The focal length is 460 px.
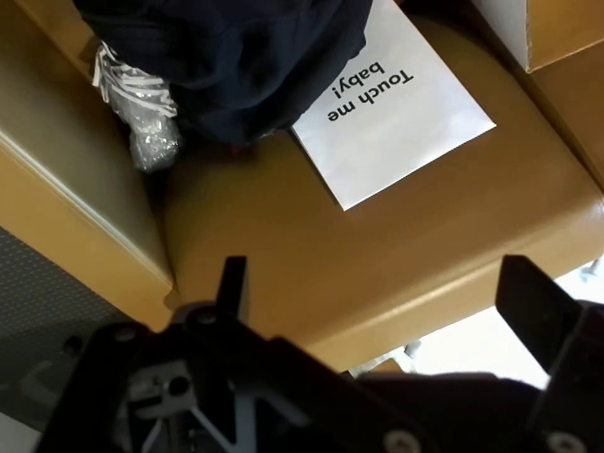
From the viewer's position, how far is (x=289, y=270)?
646mm

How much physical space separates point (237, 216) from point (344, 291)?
0.204 meters

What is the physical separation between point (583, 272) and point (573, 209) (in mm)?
538

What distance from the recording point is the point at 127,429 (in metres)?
0.082

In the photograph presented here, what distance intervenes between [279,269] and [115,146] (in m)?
0.337

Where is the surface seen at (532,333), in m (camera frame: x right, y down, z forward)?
(0.069, 0.032, 0.141)

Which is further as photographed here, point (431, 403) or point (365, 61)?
point (365, 61)

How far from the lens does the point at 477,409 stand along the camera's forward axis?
88 millimetres

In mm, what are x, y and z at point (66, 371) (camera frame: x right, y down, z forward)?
(-1143, 703, 2205)

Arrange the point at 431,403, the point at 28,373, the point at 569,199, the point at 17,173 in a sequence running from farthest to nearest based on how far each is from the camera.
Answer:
the point at 28,373, the point at 569,199, the point at 17,173, the point at 431,403

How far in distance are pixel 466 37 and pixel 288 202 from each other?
0.370m

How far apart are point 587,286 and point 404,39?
0.758 meters

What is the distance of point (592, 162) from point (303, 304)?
16.33 inches

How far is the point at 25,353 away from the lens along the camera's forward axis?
203.8 cm

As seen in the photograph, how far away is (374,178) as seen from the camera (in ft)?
2.098

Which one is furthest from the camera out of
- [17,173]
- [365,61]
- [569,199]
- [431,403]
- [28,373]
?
[28,373]

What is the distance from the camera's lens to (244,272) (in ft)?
0.470

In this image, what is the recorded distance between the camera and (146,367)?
10.4 cm

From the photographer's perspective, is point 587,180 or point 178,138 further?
point 178,138

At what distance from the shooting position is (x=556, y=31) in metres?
0.616

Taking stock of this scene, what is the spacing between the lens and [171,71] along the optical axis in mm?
510

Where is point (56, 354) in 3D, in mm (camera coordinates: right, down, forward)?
(-1136, 592, 2101)
